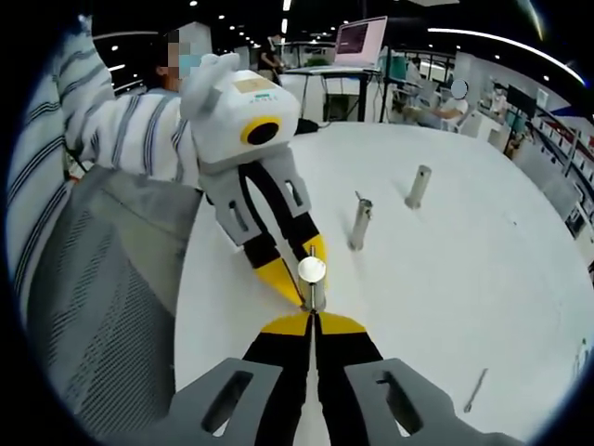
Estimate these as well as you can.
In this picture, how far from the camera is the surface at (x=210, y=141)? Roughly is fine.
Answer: 10 cm
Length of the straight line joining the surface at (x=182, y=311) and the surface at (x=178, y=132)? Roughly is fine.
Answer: 18 cm
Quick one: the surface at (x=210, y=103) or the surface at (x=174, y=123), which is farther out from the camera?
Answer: The surface at (x=174, y=123)
